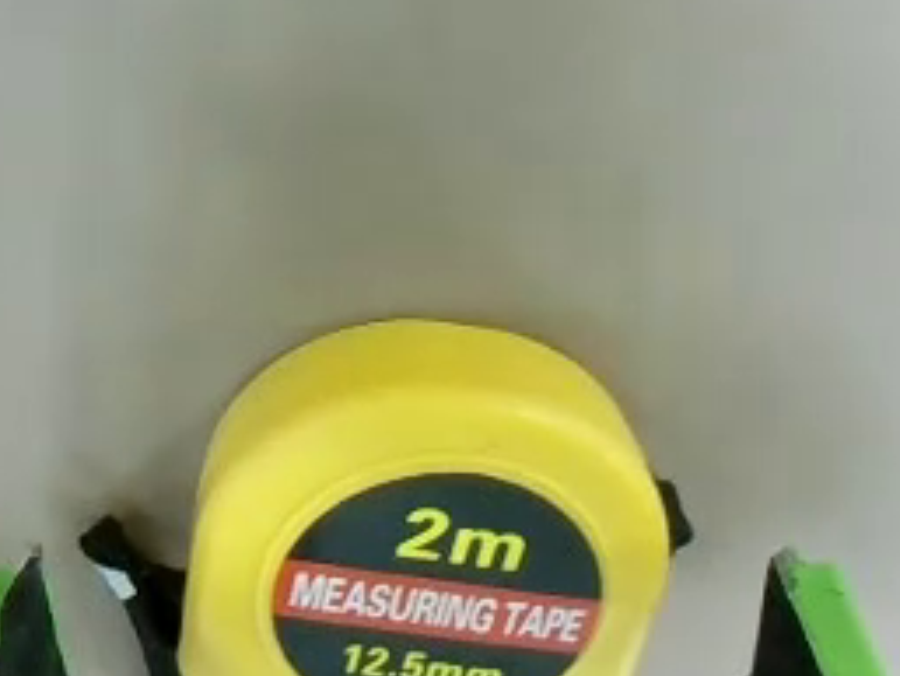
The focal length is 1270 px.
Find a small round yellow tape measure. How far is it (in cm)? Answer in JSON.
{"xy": [432, 523], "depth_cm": 14.0}
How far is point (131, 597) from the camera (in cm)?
16.2
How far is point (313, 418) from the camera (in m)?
0.137
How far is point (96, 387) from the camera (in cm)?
15.6
